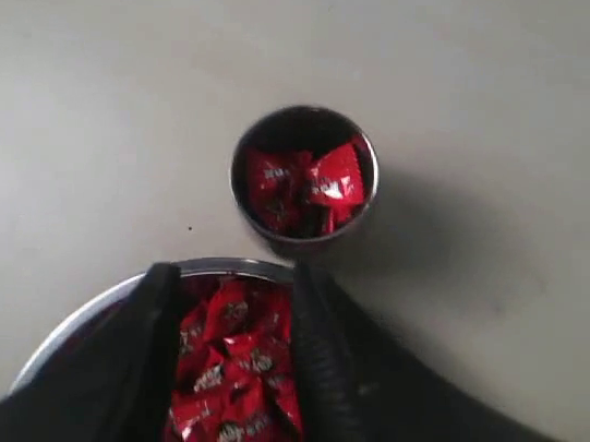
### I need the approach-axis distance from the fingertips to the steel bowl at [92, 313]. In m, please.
About 0.129m, forward only.

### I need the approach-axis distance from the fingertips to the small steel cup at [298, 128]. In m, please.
About 0.148m, forward only.

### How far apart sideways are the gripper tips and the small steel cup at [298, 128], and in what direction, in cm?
Estimate: 3.1cm to the right.

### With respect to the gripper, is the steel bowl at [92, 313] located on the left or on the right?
Confirmed: left.

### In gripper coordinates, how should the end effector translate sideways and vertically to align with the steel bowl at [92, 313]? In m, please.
The gripper should go 0.072m to the left and 0.098m down.

